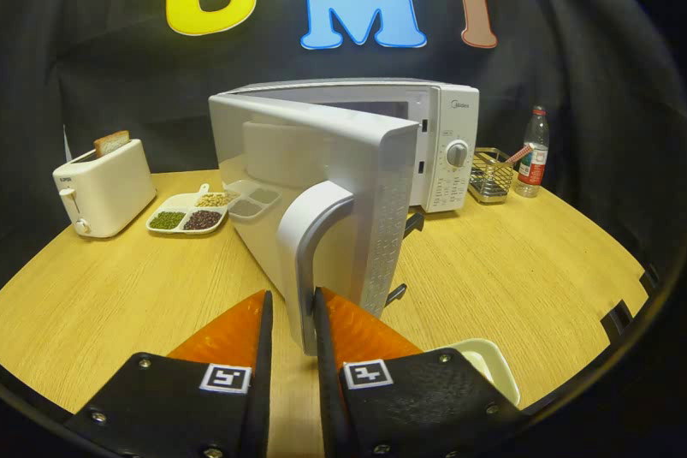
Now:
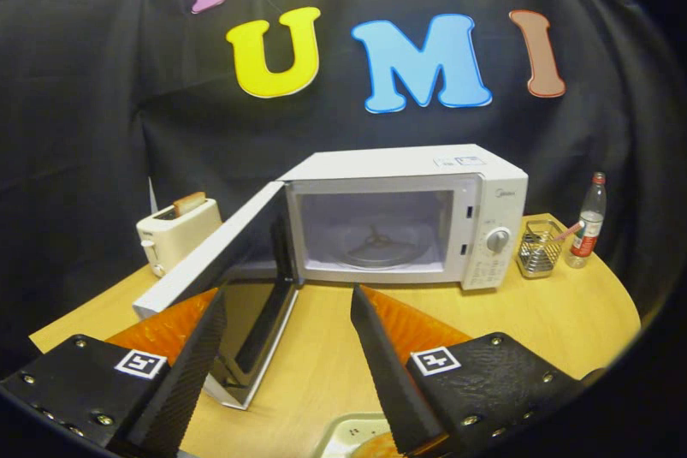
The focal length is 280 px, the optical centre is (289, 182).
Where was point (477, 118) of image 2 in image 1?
[411, 58]
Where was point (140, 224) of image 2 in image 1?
[57, 171]
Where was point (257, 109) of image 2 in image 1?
[182, 51]
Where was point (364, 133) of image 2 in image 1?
[295, 67]
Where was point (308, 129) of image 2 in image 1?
[236, 67]
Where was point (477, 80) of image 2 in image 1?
[414, 25]
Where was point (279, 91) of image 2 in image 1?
[210, 28]
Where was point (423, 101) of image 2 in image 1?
[359, 39]
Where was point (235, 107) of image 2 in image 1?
[159, 50]
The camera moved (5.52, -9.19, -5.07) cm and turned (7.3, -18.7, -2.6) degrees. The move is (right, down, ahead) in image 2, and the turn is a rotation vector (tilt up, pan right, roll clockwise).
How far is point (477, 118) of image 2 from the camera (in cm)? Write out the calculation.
In image 1: (411, 58)
Lens distortion: too large to triangulate
Depth by eye ≈ 59.5 cm
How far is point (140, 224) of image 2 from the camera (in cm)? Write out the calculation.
In image 1: (57, 171)
Lens distortion: too large to triangulate
Depth by eye ≈ 55.1 cm
